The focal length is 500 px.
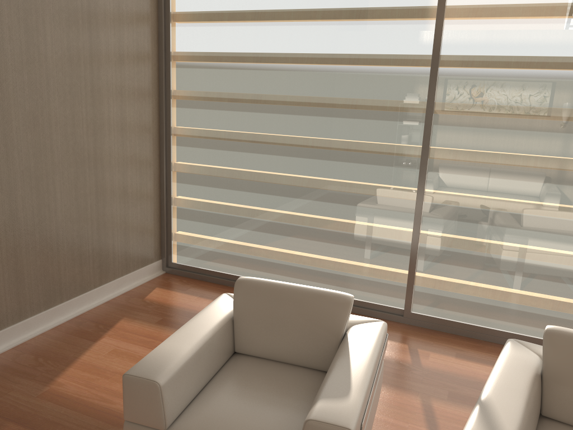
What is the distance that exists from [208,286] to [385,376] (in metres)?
1.82

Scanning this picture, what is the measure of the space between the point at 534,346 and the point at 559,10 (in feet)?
6.60

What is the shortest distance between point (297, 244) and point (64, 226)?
67.6 inches

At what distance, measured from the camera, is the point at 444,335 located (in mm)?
3561

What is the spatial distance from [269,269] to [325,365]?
1897mm

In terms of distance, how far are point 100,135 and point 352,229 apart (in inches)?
78.2

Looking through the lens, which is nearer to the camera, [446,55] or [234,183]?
[446,55]

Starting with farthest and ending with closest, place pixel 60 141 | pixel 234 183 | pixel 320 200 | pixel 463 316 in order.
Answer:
1. pixel 234 183
2. pixel 320 200
3. pixel 463 316
4. pixel 60 141

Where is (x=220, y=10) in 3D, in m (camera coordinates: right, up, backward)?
(-0.51, 1.58, -3.83)

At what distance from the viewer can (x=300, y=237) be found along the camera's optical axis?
3.94m

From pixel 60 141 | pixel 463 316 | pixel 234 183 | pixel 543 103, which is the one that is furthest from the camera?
pixel 234 183

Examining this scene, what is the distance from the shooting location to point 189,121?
4133 millimetres

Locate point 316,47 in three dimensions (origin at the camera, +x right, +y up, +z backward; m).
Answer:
(0.22, 1.21, -3.59)

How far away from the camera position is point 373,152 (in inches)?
141

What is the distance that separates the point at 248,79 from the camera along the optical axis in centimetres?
385

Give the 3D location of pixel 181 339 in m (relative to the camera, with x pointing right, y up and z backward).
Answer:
(-0.45, -0.53, -2.12)

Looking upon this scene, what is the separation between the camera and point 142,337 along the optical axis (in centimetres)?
332

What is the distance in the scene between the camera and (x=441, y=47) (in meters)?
3.24

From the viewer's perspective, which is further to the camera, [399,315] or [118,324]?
[399,315]

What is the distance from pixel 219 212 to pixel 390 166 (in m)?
1.50

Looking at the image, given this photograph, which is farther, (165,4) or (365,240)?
(165,4)

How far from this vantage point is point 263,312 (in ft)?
7.67

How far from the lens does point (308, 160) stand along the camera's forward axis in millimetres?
3788
